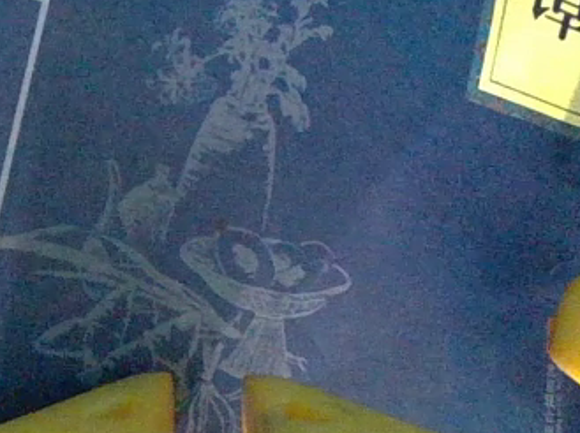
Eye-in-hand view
Camera distance of the point at (150, 347) in centimeters? No need to be exact. Spell it out. Answer: Ten centimetres
Camera distance of the point at (464, 99) in centimeters? No need to be exact. Spell it out. Answer: Twelve centimetres
Camera distance of the point at (378, 90) in centimeters? No need to be exact. Spell it out. Answer: Eleven centimetres
Camera distance of the point at (106, 178) in centimeters? No need to be exact. Spell it out. Answer: Nine centimetres
Camera distance of the point at (436, 30) in centimeters? No need to be exact. Spell it out. Answer: Twelve centimetres
Camera distance of the point at (43, 39) in centimeters? No need to be exact. Spell it out. Answer: Eight centimetres
How far would I have to move to get from the point at (150, 347) to the point at (436, 30) in a straight line in centimeters? No need to be exact. Spell it out. Answer: Seven centimetres
